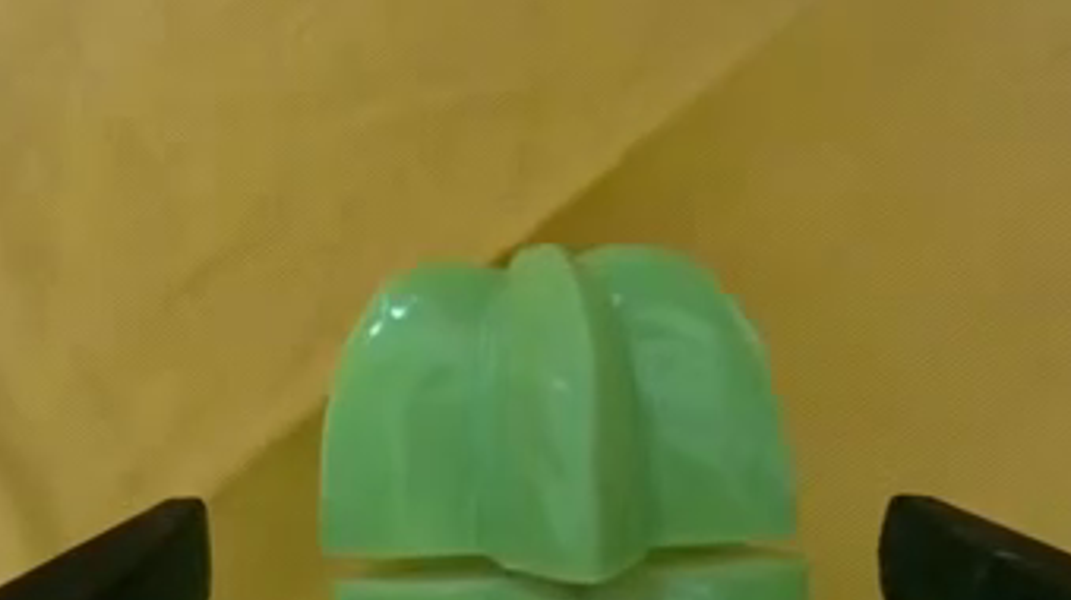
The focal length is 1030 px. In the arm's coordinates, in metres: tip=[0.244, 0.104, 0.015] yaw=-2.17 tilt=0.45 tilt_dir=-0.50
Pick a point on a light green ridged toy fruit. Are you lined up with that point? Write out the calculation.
Light green ridged toy fruit: at (554, 418)
Going straight down, the gripper lands at: (520, 544)
Offset right in the image ≈ 0.003 m
Offset up in the image ≈ 0.013 m
Image right, in the arm's axes = (cos(yaw), sin(yaw)) = (cos(-2.17), sin(-2.17)) = (-0.564, -0.826)
Image up, in the arm's axes = (-sin(yaw), cos(yaw)) = (0.826, -0.564)
Move = offset right × image right + offset up × image up = 0.003 × (-0.564, -0.826) + 0.013 × (0.826, -0.564) = (0.009, -0.010) m
New position = tip + move = (0.244, 0.104) + (0.009, -0.010) = (0.253, 0.094) m
Length of the move = √(0.009² + (-0.010)²) = 0.013 m
Lined up (within 0.02 m)? 0.013 < 0.02, so yes
